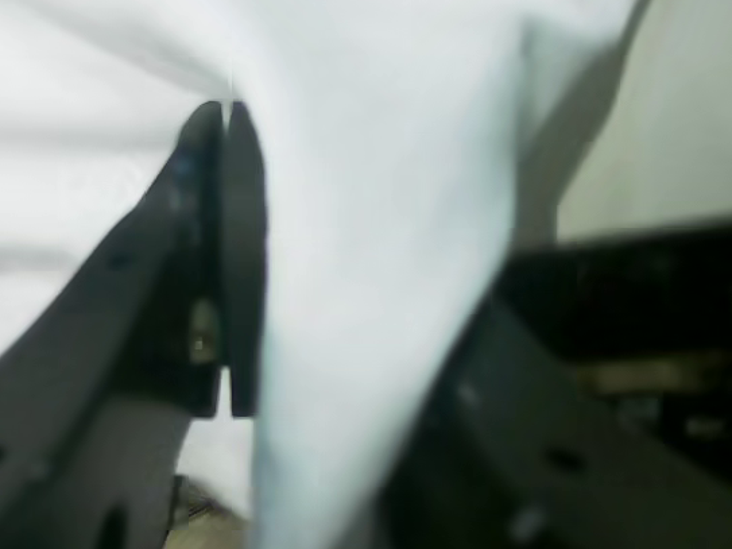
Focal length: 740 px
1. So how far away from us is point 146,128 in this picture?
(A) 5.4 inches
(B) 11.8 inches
A
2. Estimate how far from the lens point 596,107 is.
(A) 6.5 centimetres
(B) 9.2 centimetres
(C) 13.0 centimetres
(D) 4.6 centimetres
C
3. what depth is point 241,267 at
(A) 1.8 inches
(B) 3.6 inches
B
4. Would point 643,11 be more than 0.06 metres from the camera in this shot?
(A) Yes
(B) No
A
